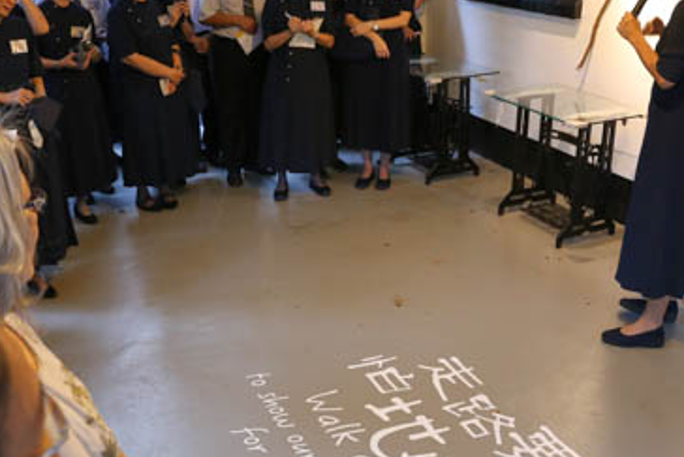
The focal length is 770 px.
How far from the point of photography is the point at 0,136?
1077mm

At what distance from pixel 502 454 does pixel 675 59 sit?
4.71 feet

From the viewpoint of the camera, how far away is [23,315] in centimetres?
115

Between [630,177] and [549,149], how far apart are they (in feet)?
1.48

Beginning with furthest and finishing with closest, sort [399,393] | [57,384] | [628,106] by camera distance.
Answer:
[628,106], [399,393], [57,384]

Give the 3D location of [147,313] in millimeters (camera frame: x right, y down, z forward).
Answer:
(-848, 369, 3298)

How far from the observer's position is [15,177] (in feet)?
3.44

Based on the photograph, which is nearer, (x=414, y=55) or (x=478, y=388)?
(x=478, y=388)

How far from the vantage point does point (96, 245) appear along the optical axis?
13.1 feet

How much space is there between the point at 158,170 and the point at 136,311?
4.43ft

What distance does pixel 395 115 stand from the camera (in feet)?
15.6

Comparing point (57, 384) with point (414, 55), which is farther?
point (414, 55)

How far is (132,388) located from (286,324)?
720 millimetres

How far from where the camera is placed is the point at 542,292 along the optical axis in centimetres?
348

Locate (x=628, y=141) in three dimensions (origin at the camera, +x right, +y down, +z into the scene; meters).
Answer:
(1.44, -0.44, 4.09)

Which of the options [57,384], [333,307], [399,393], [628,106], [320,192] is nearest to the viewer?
[57,384]

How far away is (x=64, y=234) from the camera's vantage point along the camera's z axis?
3701 mm

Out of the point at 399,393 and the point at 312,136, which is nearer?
the point at 399,393

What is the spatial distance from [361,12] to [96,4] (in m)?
1.67

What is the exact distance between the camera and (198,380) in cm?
280

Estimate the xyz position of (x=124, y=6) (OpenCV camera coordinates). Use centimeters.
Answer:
(-115, -118, 404)

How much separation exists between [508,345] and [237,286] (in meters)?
1.23

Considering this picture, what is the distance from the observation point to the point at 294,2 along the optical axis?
439cm
